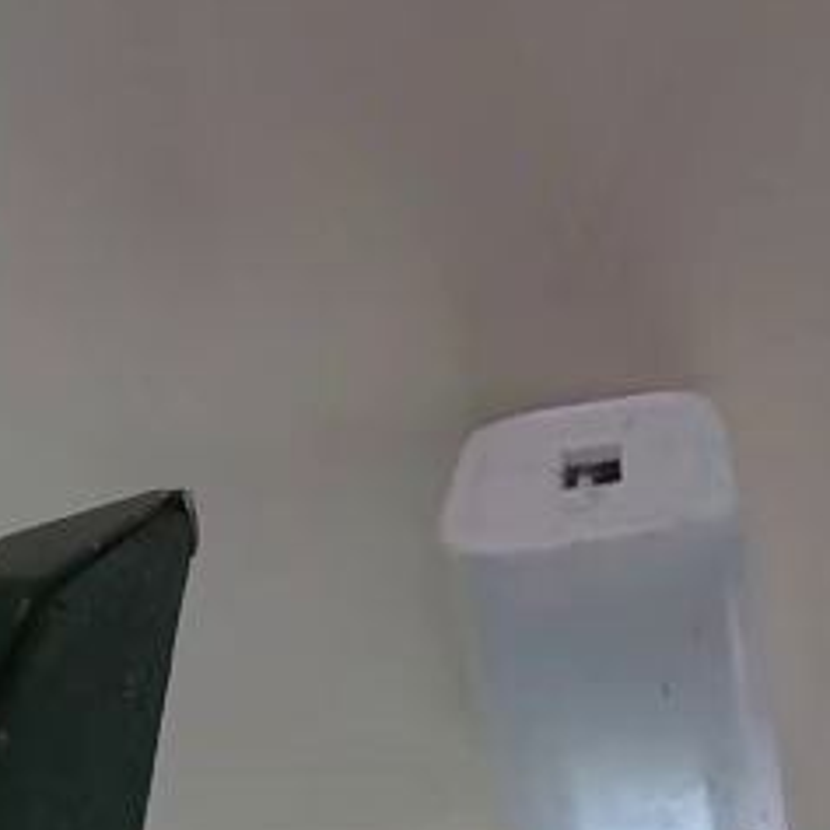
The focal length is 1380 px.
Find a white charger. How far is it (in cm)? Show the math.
Position in the image: (628, 751)
Endpoints: (499, 774), (773, 732)
Apparent span = √((773 − 499)² + (774 − 732)²) = 277 px
Actual span ≈ 2.3 cm
Depth = focal length × actual span ÷ apparent span = 1380 × 2.3 ÷ 277 = 11.5 cm
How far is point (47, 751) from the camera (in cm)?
7.3
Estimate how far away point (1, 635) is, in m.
0.072
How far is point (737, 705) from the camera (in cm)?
11.1
